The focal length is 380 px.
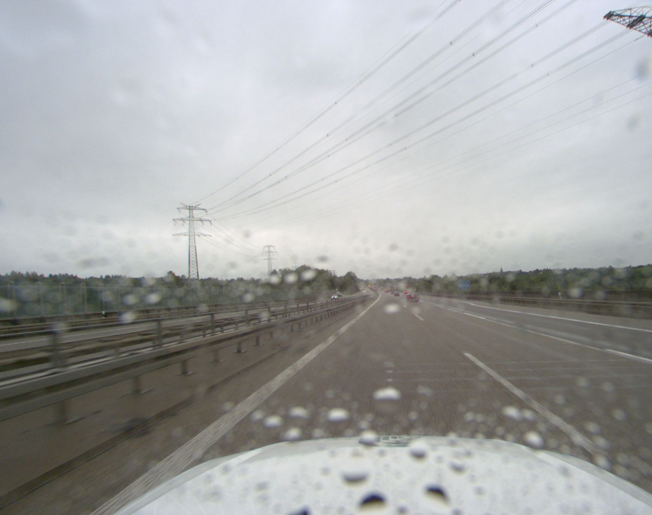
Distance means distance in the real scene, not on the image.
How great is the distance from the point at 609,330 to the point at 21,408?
15.8 meters

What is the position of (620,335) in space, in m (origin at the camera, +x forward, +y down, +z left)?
(11.02, 2.48, -9.63)

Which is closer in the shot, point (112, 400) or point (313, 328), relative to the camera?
point (112, 400)

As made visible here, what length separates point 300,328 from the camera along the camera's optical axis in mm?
16655

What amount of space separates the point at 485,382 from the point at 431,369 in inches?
59.3

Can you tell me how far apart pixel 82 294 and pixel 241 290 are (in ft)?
112

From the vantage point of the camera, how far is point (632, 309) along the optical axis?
21.2m

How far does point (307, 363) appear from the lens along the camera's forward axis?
28.2 feet

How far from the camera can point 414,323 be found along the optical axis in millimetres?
18505

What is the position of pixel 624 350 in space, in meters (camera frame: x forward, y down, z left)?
(8.27, 2.26, -7.36)

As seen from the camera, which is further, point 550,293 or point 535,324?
point 550,293

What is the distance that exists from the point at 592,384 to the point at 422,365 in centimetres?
321

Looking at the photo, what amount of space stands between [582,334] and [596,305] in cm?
1767

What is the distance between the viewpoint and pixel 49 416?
16.4 feet

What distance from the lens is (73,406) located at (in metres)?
4.99

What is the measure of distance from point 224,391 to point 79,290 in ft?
112

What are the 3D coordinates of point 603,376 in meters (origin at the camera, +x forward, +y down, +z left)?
(5.94, 2.05, -4.90)

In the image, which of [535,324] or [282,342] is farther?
[535,324]

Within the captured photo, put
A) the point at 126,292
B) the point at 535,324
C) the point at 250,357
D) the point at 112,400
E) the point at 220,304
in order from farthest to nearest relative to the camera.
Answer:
the point at 220,304, the point at 126,292, the point at 535,324, the point at 250,357, the point at 112,400

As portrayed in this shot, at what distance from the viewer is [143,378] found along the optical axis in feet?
20.8

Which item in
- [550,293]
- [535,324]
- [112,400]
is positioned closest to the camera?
[112,400]

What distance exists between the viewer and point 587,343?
9597mm

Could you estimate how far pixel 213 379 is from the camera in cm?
687
